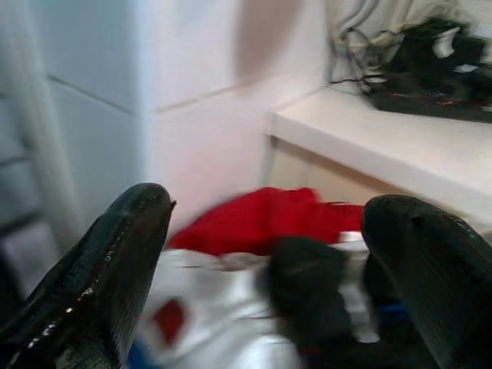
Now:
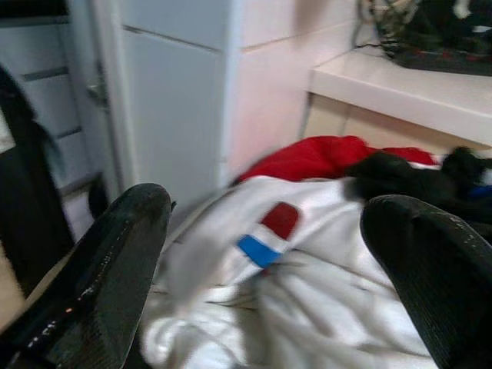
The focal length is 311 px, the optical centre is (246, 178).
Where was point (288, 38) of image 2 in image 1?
[227, 89]
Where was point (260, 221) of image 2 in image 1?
[155, 317]
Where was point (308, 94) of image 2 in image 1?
[271, 137]
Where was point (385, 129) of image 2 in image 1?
[349, 180]
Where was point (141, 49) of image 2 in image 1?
[62, 101]
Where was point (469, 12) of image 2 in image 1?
[453, 51]
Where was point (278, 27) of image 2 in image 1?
[213, 81]
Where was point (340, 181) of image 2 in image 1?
[252, 271]
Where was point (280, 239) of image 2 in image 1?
[164, 346]
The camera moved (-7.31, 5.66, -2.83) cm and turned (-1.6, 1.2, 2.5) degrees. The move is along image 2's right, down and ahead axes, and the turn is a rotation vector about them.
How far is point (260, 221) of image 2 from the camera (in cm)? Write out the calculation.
In image 1: (155, 317)
Lens distortion: small
Corrected for the turn = (155, 317) rotated by (1.6, -1.2, -2.5) degrees = (155, 311)
Shift in x = 155 - 260 = -105 px
Pixels from centre = 155 - 246 = -91 px
Depth = (focal length * move right - pixels from centre * move ahead) / shift = (311 * (-7.31) - (-91) * (-2.83)) / (-105) = (-2273.41 - 257.53) / (-105) = -2530.94 / (-105) = 24.1 cm
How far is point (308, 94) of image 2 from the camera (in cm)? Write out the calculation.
In image 1: (271, 137)
Lens distortion: small
Corrected for the turn = (271, 137) rotated by (1.6, -1.2, -2.5) degrees = (263, 127)
Shift in x = 263 - 308 = -45 px
Pixels from centre = 263 - 246 = 17 px
Depth = (focal length * move right - pixels from centre * move ahead) / shift = (311 * (-7.31) - 17 * (-2.83)) / (-45) = (-2273.41 - (-48.11)) / (-45) = -2225.3 / (-45) = 49.5 cm
